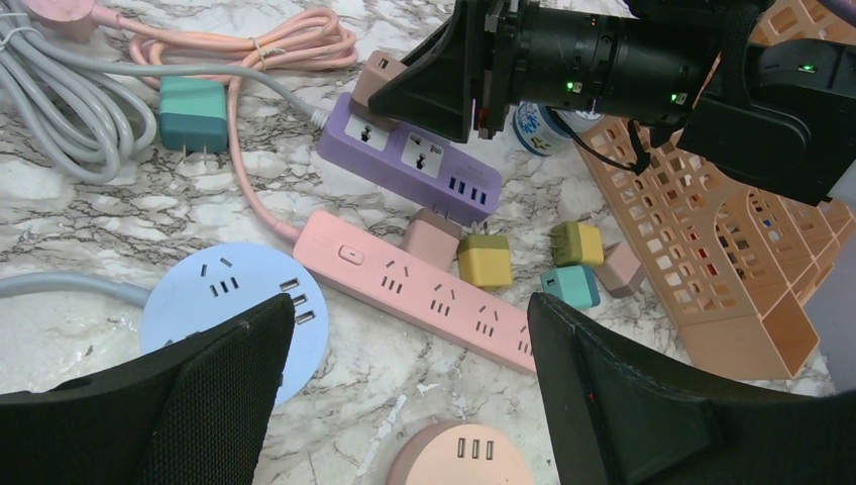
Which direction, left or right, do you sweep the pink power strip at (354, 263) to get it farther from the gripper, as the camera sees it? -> left
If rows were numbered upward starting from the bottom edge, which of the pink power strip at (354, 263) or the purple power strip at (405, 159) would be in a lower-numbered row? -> the pink power strip
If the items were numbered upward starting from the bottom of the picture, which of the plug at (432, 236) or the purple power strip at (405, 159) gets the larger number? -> the purple power strip
